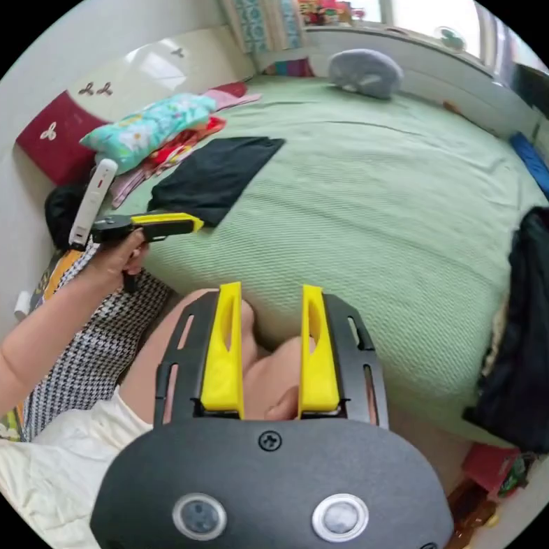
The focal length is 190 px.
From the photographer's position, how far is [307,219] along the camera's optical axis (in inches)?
16.05

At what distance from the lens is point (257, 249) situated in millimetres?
396

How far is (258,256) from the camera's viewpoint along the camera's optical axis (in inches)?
15.31

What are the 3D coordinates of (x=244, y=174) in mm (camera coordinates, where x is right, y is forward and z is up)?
(-81, 485, 268)

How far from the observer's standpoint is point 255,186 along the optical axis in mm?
478

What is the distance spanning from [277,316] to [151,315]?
29.79 inches

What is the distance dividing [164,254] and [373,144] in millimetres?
696

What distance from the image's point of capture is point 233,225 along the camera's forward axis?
43.6 cm

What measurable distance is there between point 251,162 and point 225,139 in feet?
0.801

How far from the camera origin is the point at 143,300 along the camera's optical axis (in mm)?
741

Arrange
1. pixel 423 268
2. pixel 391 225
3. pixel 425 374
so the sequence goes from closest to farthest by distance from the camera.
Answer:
pixel 425 374
pixel 423 268
pixel 391 225

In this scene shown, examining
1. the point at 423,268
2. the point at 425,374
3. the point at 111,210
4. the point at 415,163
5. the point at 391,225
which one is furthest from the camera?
the point at 111,210

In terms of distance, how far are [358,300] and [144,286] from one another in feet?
2.695

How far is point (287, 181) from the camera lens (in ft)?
1.535

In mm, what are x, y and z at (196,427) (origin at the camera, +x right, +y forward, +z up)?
(-23, 42, -43)

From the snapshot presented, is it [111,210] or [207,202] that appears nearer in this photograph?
[207,202]

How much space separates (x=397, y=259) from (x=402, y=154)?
1.353 ft

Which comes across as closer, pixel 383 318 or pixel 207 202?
pixel 383 318

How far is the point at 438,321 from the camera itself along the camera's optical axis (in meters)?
0.251

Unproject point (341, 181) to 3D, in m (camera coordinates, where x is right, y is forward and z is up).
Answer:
(0.162, 0.438, 0.229)

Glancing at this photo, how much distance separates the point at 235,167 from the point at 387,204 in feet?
1.323

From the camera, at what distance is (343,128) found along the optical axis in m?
0.570

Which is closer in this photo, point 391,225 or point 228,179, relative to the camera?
point 391,225
